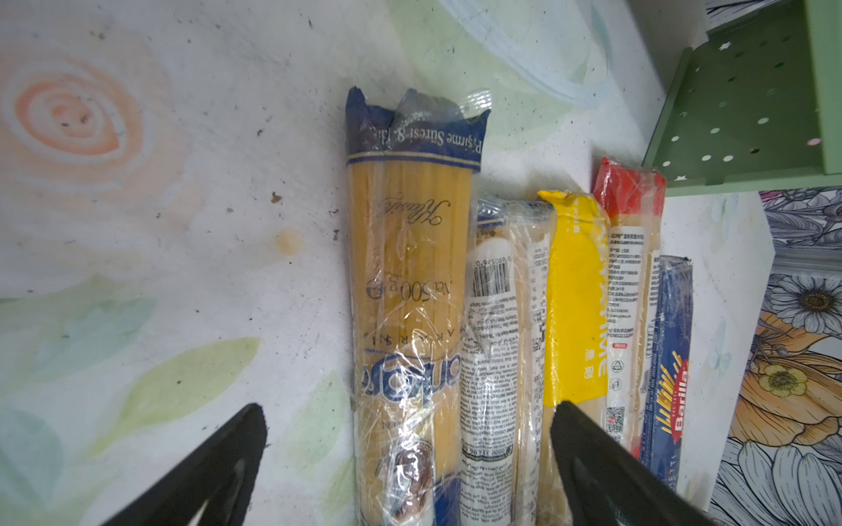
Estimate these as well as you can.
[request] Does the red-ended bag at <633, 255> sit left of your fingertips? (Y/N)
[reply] N
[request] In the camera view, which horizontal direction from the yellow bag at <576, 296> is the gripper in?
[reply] Left
